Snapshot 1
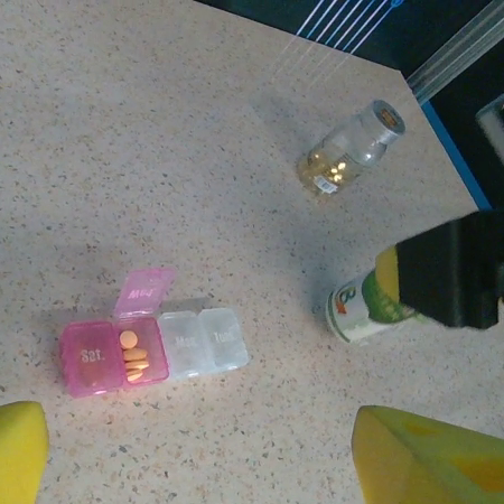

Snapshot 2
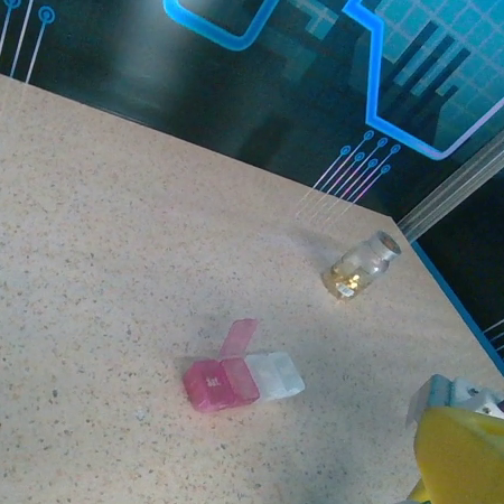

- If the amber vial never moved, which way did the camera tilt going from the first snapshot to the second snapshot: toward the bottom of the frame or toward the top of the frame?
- toward the top of the frame
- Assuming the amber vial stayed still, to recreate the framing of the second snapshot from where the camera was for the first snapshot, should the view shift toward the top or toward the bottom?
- toward the top
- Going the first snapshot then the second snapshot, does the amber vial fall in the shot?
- yes
